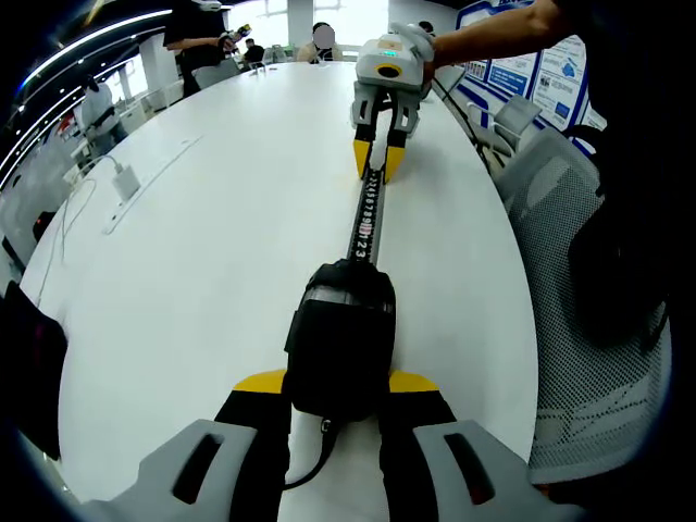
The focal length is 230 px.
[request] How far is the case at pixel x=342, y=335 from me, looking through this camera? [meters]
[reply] Its depth is about 0.085 meters.
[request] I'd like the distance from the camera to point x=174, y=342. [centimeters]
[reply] 15.6 centimeters or so.
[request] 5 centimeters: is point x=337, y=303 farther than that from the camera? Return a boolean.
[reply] true
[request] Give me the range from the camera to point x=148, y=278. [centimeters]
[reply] Somewhere near 18.8 centimeters.
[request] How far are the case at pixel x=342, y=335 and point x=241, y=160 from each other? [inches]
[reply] My estimate is 13.3 inches.
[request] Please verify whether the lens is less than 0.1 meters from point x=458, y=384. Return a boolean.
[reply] false
